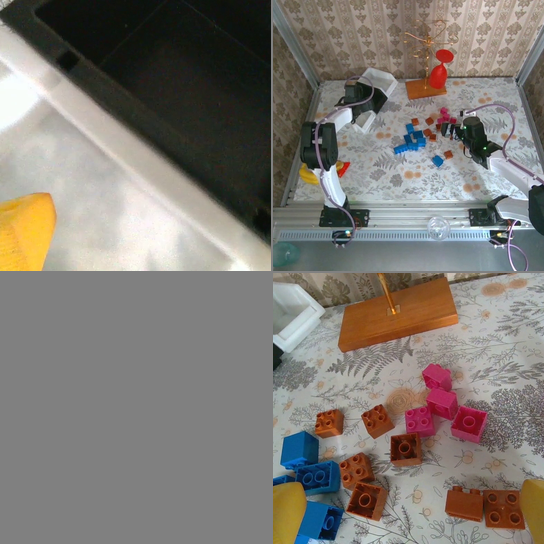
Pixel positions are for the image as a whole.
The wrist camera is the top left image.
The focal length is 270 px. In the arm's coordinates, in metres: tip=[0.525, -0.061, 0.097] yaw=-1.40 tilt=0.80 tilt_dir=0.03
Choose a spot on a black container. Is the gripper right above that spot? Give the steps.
Black container: pixel (213, 98)
Going straight down, the gripper lands at: (179, 204)
Error right in the picture ≈ 0.035 m
Error up in the picture ≈ 0.066 m
Picture right, in the arm's axes = (cos(yaw), sin(yaw)) = (cos(-1.40), sin(-1.40)) = (0.170, -0.985)
Picture up, in the arm's axes = (-sin(yaw), cos(yaw)) = (0.985, 0.170)
Move = error right * picture right + error up * picture up = 0.035 * (0.170, -0.985) + 0.066 * (0.985, 0.170) = (0.071, -0.023) m
Goal = tip + move = (0.525, -0.061) + (0.071, -0.023) = (0.596, -0.084) m
Length of the move = sqrt(0.071^2 + (-0.023)^2) = 0.075 m
Lined up (within 0.02 m)? 0.075 >= 0.02, so no
